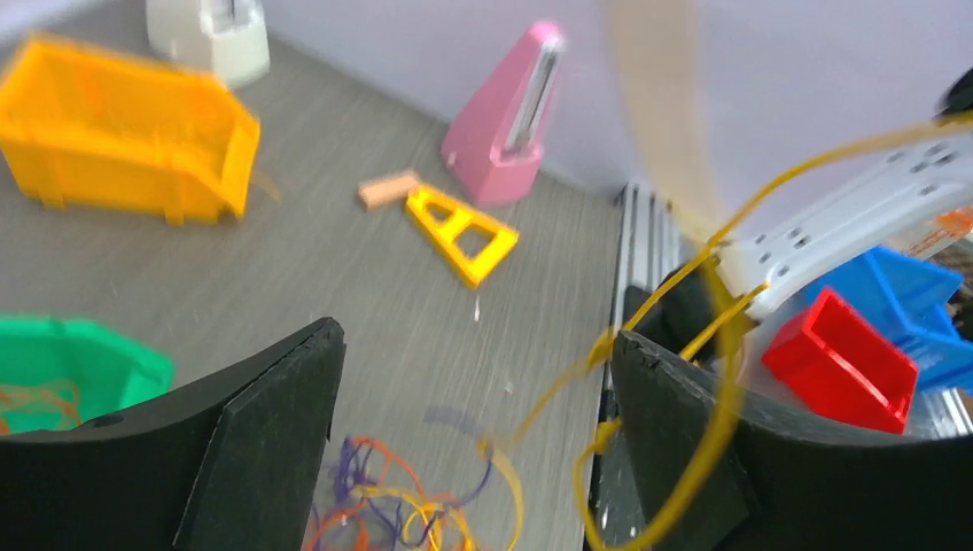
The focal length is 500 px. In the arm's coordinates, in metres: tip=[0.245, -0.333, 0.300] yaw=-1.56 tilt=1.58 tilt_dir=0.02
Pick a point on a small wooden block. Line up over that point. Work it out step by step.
Small wooden block: at (390, 188)
Going straight down, the gripper lands at: (354, 545)
Error right in the image ≈ -0.022 m (measured parallel to the ground, though from here the point appears right of the landing spot)
Error up in the image ≈ 0.354 m
Image right, in the arm's axes = (cos(yaw), sin(yaw)) = (cos(-1.56), sin(-1.56)) = (0.011, -1.000)
Image up, in the arm's axes = (-sin(yaw), cos(yaw)) = (1.000, 0.011)
Move = error right × image right + error up × image up = -0.022 × (0.011, -1.000) + 0.354 × (1.000, 0.011) = (0.354, 0.026) m
Target = tip + move = (0.245, -0.333) + (0.354, 0.026) = (0.599, -0.307) m
Length of the move = √(0.354² + 0.026²) = 0.355 m
Lined up before moving (within 0.02 m)? 0.355 ≥ 0.02, so no
